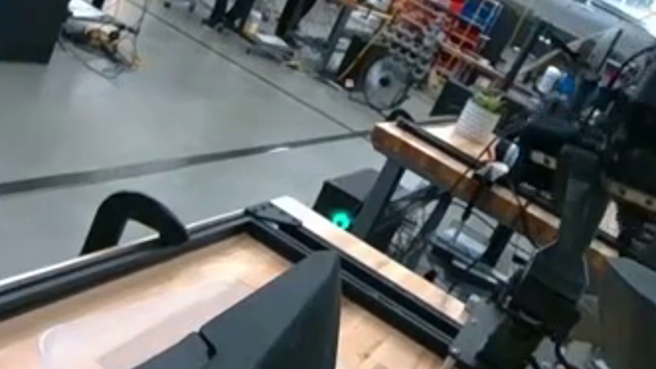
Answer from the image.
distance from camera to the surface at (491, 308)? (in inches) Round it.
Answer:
32 inches
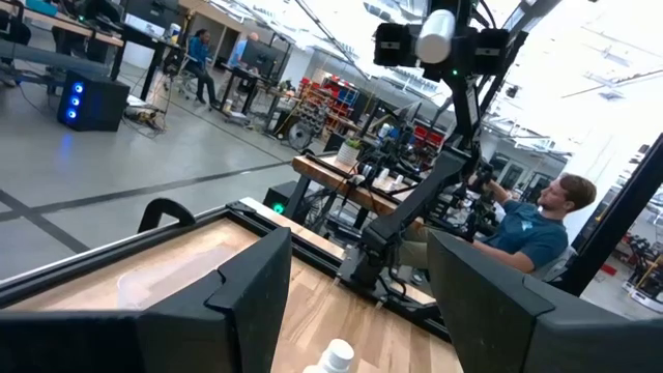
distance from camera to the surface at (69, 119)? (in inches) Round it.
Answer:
123 inches
